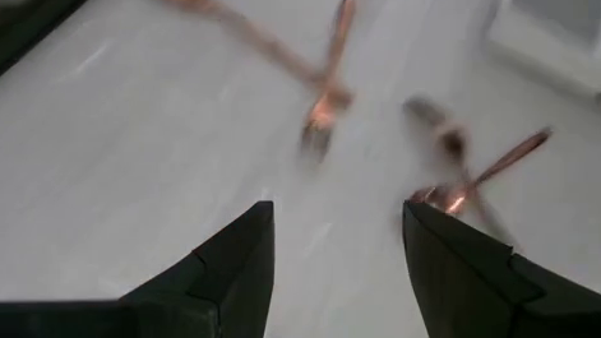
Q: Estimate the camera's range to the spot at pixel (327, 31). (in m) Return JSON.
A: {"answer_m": 0.355}
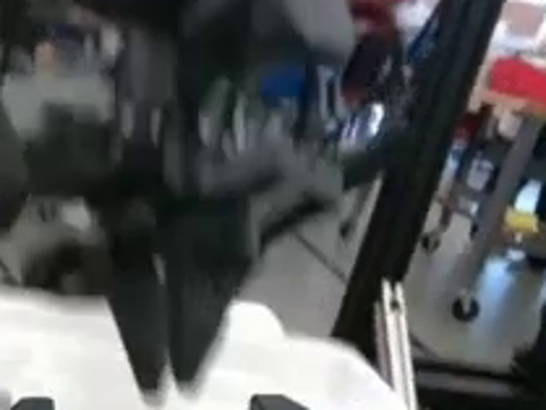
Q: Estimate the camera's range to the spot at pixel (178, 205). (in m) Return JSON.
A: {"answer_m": 0.412}
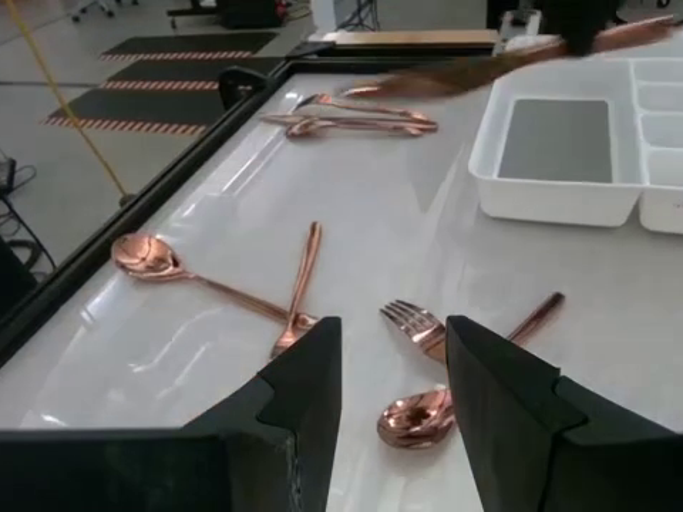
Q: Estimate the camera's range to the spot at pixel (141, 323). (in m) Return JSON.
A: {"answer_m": 0.360}
